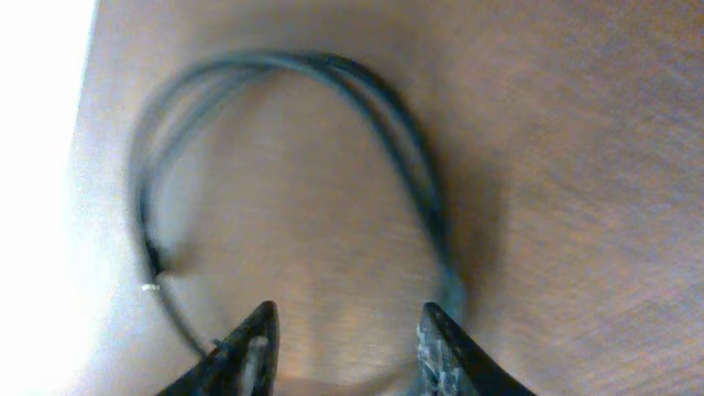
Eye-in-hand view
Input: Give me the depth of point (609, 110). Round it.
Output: 0.09m
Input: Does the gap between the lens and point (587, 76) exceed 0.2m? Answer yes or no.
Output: no
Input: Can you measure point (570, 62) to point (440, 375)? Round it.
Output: 0.08m
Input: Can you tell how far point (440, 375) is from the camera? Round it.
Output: 0.08m
